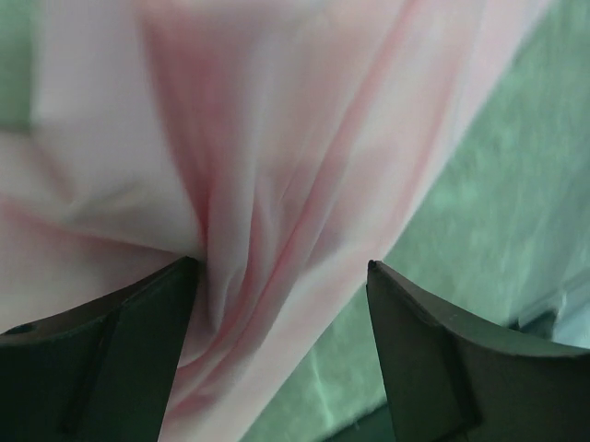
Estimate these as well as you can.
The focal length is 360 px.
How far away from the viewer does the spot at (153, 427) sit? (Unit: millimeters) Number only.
109
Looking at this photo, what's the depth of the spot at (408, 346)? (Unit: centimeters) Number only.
9.5
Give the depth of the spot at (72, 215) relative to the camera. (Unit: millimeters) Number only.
122
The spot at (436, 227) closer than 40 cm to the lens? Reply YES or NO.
YES
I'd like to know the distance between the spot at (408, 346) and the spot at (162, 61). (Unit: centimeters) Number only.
11.8
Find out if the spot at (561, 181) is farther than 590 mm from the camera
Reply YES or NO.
NO
